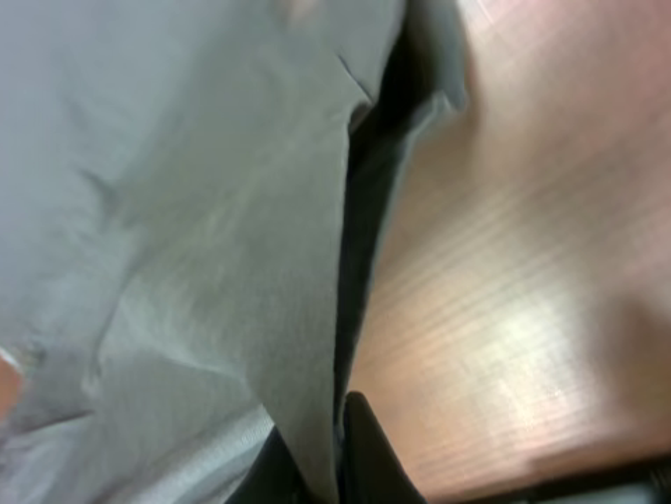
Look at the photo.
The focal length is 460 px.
[request] Is the surface at x=601, y=116 more distant from the camera than 30 cm?
[A] Yes
[B] No
[reply] [B]
[request] How far away does the surface at x=646, y=262 sit from the point where this was shot?
[A] 50.7 cm
[B] 25.6 cm
[reply] [B]
[request] Camera-to-surface at x=568, y=346 range?
[A] 6.2 cm
[B] 13.3 cm
[C] 28.6 cm
[reply] [C]
[request] Please report the distance between the lens and the surface at x=654, y=142.
[A] 16.8 cm
[B] 33.0 cm
[C] 23.5 cm
[reply] [C]
[request] Tell me how far it is between the surface at x=466, y=377 and the surface at x=654, y=142.
[A] 8.3 cm
[B] 12.3 cm
[C] 18.1 cm
[reply] [C]
[request] Is the surface at x=639, y=410 nearer than 20 cm to the camera or not?
[A] No
[B] Yes
[reply] [A]
